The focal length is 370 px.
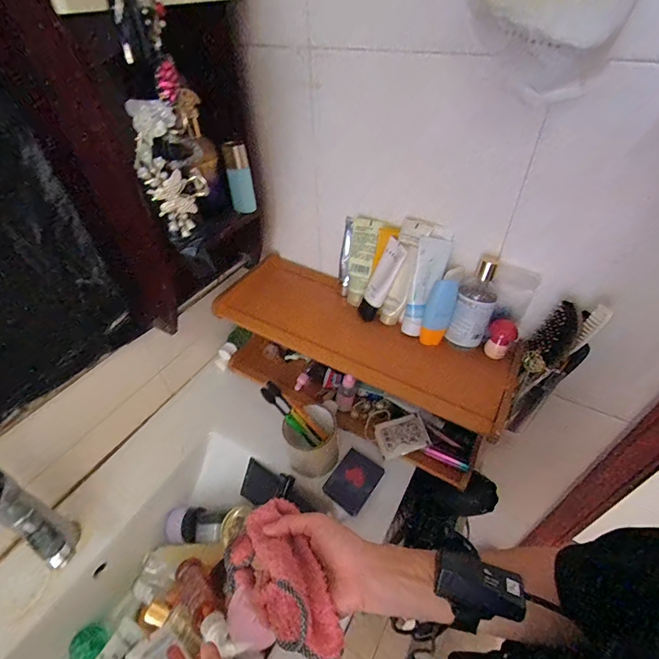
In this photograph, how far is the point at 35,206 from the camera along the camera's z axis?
0.416 m

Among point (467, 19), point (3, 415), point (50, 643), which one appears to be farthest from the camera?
point (50, 643)

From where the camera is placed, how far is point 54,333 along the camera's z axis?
18.96 inches

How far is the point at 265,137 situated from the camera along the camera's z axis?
1.903ft

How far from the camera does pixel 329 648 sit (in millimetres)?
319

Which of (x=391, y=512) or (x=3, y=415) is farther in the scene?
(x=391, y=512)

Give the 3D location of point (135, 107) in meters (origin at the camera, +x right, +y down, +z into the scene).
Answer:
(-0.184, -0.209, 0.351)

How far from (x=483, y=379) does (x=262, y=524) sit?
1.127ft

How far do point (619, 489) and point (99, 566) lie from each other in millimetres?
908

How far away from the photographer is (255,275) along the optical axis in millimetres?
698

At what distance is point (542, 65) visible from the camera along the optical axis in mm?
311

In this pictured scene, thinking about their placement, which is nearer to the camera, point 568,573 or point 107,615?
point 568,573

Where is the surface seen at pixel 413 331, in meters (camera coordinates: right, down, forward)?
(0.130, 0.003, 0.575)

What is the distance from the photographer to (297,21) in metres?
0.457

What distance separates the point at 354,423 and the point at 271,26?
59.3cm

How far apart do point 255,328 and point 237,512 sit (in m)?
0.289

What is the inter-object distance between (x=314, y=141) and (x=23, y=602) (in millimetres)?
769

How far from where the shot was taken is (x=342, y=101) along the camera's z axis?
504mm

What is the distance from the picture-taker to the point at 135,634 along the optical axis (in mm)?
522

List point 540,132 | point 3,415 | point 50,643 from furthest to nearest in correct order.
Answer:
1. point 50,643
2. point 3,415
3. point 540,132

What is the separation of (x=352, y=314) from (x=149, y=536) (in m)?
0.489

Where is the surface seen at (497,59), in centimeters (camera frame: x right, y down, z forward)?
(15.4, -24.8, 34.1)

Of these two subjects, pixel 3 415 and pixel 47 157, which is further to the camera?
pixel 3 415
